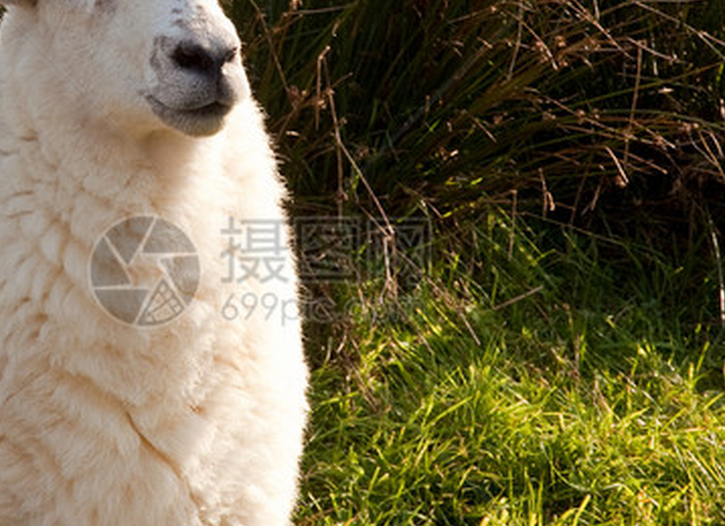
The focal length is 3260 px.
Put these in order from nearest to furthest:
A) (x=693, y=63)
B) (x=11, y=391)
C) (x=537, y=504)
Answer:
(x=11, y=391) < (x=537, y=504) < (x=693, y=63)

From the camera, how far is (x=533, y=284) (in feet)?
31.4

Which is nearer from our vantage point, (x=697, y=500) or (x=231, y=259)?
(x=231, y=259)

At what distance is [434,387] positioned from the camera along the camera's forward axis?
8.70 meters

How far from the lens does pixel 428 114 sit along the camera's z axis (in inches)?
369

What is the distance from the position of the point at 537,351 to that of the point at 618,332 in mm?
295

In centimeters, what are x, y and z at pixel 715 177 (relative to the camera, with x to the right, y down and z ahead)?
(106, -26, 980)

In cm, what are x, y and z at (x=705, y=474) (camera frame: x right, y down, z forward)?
(87, 54, 829)

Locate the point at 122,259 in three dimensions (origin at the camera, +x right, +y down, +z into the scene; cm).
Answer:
(-44, -1, 595)

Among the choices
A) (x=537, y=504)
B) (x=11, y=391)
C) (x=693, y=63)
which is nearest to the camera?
(x=11, y=391)

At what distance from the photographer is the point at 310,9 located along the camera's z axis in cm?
871

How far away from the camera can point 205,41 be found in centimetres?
572

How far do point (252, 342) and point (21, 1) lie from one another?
79cm

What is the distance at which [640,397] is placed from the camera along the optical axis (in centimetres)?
891

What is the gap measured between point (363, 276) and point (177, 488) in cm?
327

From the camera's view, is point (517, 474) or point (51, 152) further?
point (517, 474)

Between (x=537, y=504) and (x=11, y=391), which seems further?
(x=537, y=504)

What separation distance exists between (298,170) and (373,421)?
90 centimetres

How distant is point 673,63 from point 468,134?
2.60 ft

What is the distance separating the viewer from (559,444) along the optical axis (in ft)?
27.7

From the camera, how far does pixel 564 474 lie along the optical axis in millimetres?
8362

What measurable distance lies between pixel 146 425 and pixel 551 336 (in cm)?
361

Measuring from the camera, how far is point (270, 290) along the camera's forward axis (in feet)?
21.0
